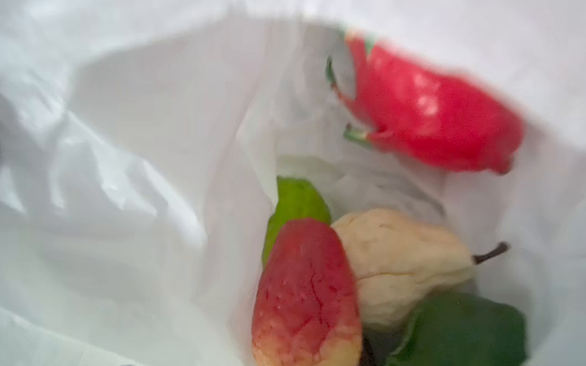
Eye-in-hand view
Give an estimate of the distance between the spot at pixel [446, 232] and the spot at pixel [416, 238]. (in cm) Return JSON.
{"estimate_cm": 2.0}
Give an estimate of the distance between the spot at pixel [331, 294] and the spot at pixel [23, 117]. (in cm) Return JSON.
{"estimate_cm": 12.9}
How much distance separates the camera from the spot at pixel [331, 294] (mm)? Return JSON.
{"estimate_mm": 175}
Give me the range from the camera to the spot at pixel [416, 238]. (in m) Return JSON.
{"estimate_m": 0.193}
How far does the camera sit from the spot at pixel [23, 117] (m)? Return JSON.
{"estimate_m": 0.103}
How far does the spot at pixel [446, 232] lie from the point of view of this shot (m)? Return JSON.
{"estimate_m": 0.198}
